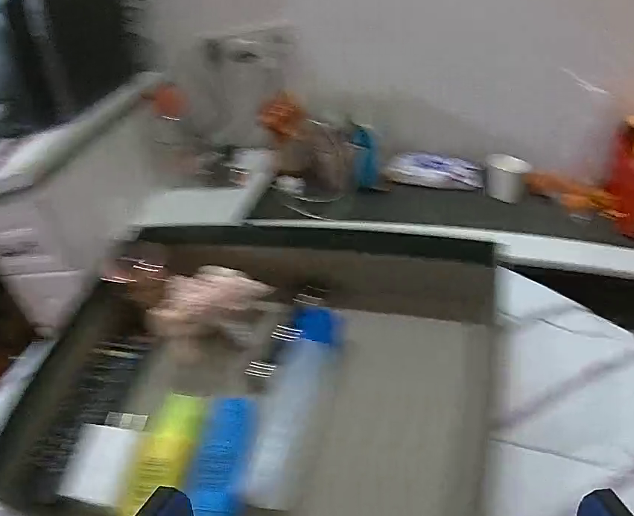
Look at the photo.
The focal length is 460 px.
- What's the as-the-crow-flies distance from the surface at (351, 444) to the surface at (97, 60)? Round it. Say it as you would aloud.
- one hundred six centimetres
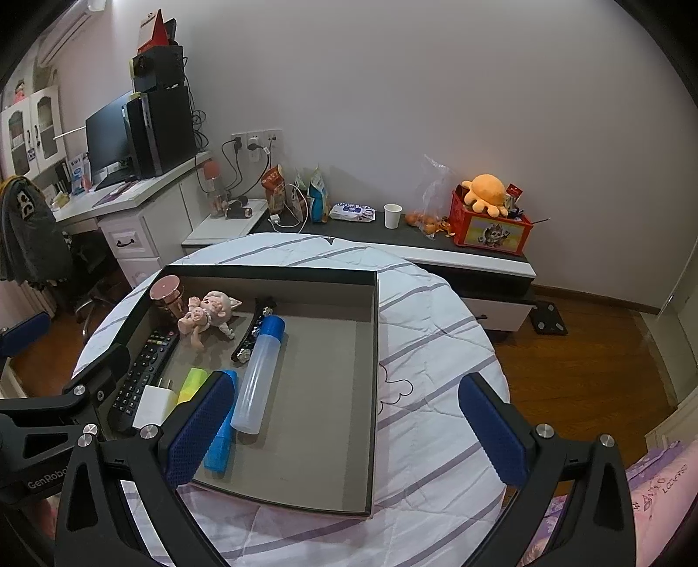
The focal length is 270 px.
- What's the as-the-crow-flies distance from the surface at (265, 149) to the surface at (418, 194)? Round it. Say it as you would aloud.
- seventy centimetres
